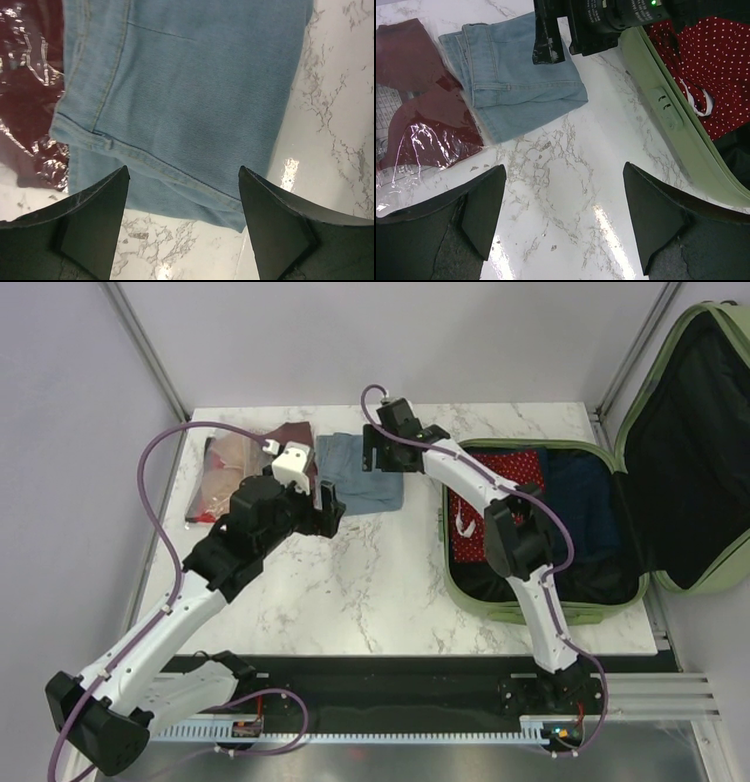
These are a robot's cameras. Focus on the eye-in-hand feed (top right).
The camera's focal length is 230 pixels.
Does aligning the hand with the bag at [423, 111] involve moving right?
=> No
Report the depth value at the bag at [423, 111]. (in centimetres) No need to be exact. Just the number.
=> 37
